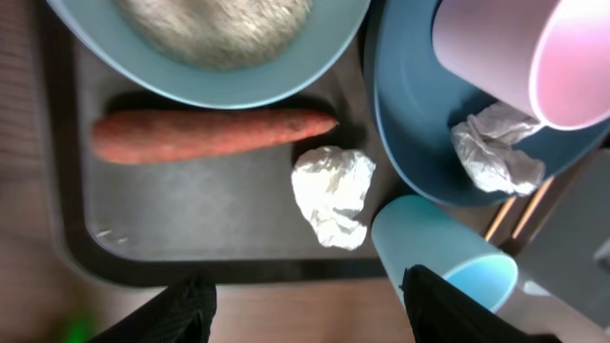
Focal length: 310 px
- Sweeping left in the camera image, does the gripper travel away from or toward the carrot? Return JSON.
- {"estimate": "toward"}
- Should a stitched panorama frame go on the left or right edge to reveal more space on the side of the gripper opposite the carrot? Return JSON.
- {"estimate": "right"}
